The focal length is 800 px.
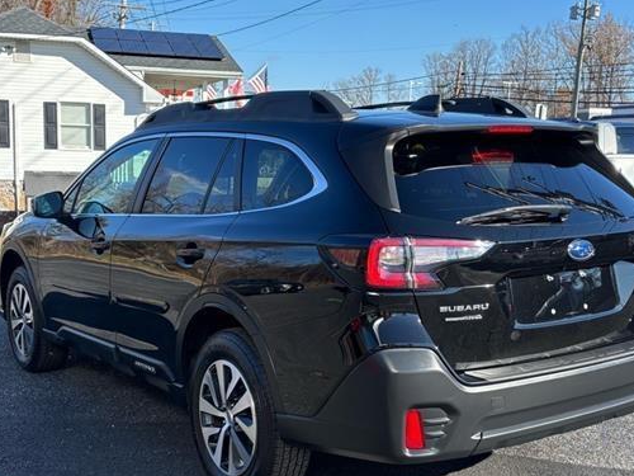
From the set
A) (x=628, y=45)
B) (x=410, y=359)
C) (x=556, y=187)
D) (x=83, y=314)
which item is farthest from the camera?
(x=628, y=45)

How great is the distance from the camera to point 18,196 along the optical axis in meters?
27.4

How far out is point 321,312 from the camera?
10.8 ft

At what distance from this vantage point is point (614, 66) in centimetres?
6037

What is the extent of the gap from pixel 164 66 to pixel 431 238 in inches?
1102

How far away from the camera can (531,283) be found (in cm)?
336

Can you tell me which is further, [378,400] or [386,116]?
[386,116]

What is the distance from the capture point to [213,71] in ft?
95.9

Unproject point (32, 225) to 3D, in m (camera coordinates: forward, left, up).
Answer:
(6.10, 2.13, 0.09)

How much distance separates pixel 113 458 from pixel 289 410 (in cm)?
156

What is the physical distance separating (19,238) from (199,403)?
292 centimetres

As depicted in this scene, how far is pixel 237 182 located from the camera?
4.07m

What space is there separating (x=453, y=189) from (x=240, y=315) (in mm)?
1125

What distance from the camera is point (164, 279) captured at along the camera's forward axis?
14.2 feet

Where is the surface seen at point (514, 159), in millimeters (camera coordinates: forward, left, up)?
(3700, -910, 363)

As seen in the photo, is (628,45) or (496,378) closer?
(496,378)

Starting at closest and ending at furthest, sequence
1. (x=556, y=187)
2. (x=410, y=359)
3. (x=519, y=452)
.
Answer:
(x=410, y=359) < (x=556, y=187) < (x=519, y=452)

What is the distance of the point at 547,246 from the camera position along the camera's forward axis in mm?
3362

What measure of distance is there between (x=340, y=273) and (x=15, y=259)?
4.15 meters

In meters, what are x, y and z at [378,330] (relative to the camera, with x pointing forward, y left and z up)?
(3.10, -0.24, -0.36)

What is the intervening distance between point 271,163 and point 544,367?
158 centimetres

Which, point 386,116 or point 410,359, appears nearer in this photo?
point 410,359

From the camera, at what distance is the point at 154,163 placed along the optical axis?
4838 mm
